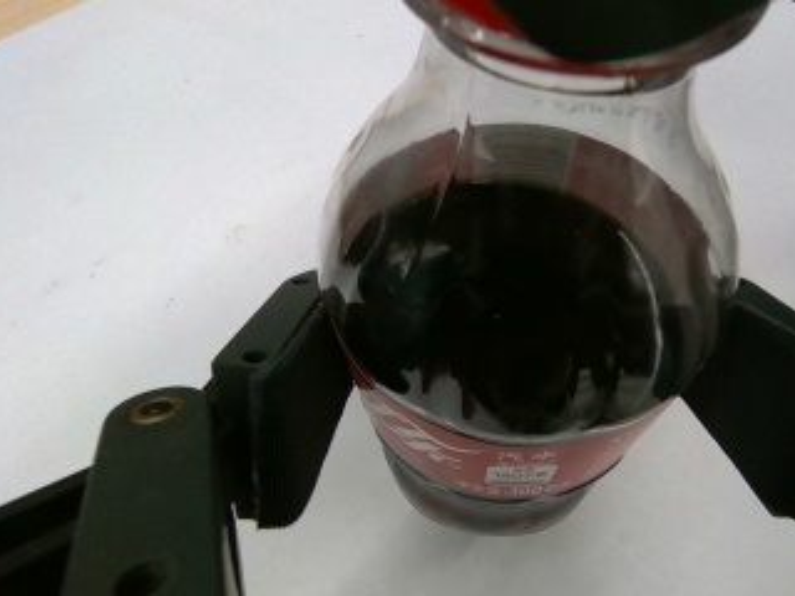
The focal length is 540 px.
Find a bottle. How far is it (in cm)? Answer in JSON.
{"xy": [530, 239], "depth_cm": 6.7}
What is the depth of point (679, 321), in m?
0.075
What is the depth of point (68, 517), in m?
0.060
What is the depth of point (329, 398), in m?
0.092
